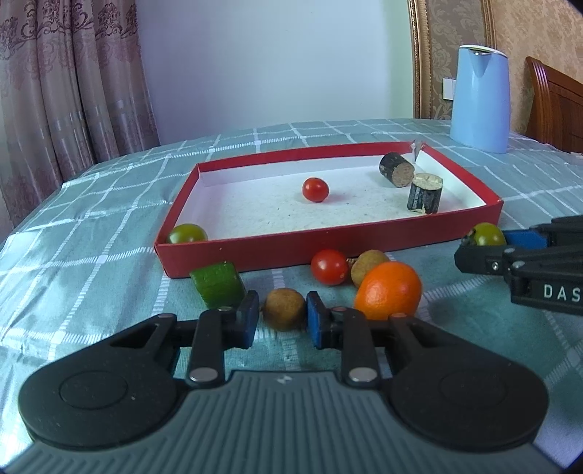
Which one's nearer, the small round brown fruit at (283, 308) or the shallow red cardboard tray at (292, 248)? small round brown fruit
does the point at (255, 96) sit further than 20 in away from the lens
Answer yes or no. yes
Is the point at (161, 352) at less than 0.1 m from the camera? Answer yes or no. yes
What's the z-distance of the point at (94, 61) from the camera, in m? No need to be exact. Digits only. 0.69
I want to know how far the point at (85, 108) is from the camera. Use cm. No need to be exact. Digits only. 74
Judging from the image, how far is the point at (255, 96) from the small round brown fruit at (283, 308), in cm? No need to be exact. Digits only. 114
